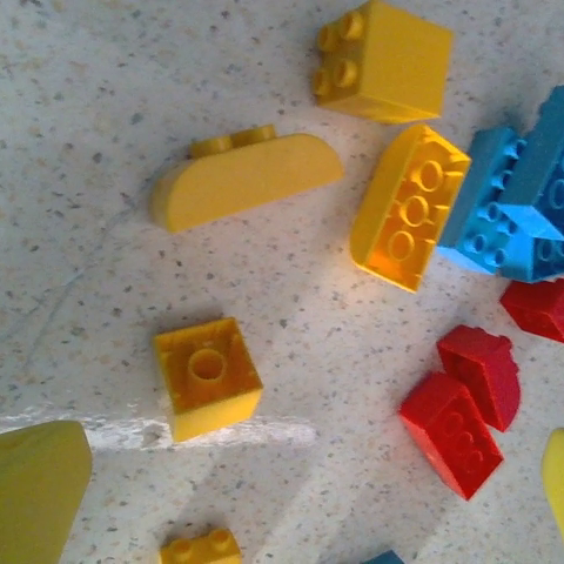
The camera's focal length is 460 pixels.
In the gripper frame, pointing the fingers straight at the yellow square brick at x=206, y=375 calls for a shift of 0.040 meters left and 0.034 meters down.
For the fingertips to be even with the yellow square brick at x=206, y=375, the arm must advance 0.065 meters.
